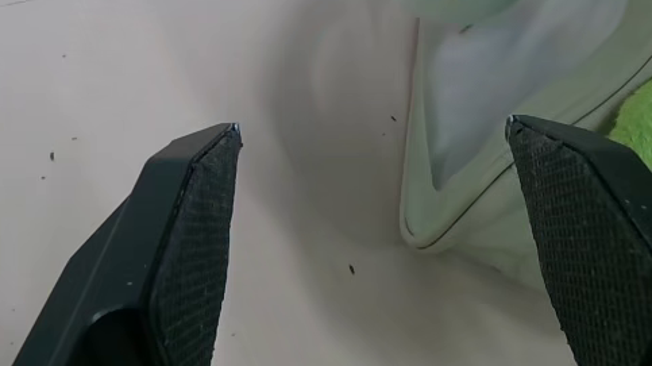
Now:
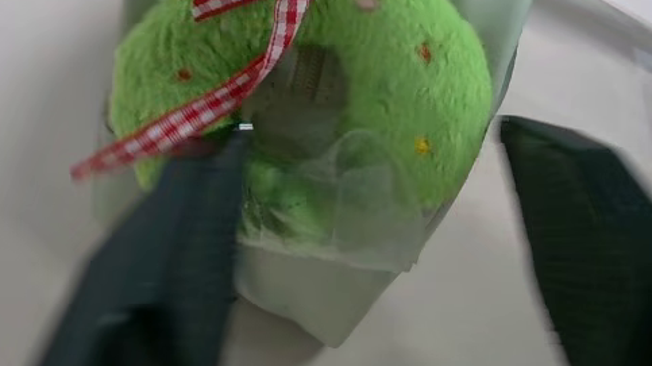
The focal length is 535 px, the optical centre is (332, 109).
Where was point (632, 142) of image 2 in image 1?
out of view
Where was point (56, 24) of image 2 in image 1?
out of view
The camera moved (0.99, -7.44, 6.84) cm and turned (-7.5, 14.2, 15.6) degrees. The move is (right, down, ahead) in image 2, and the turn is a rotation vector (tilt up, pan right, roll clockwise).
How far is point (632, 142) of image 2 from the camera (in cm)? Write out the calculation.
Match in image 1: out of view, so can't triangulate
Estimated depth: about 33.7 cm
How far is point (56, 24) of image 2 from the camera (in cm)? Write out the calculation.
Match in image 1: out of view, so can't triangulate
Estimated depth: about 24.6 cm
